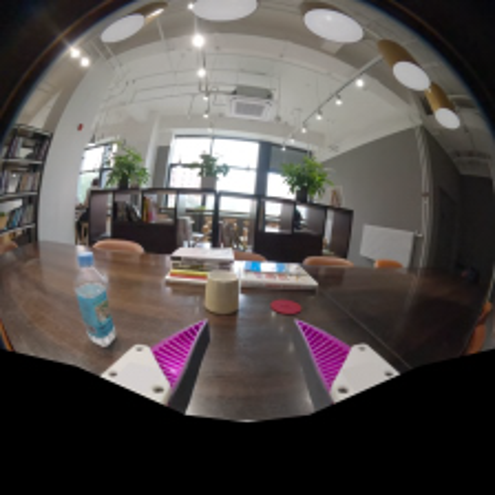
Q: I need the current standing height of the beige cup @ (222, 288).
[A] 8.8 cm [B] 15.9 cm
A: [A]
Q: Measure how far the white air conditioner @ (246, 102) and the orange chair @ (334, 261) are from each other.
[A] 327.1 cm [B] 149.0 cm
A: [A]
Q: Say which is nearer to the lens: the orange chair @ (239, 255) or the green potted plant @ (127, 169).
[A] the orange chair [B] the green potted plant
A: [A]
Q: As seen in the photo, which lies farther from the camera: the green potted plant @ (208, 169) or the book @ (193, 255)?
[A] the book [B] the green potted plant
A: [B]
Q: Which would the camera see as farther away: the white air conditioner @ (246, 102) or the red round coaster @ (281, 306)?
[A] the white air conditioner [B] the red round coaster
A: [A]
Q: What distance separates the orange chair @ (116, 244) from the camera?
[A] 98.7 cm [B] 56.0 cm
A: [A]
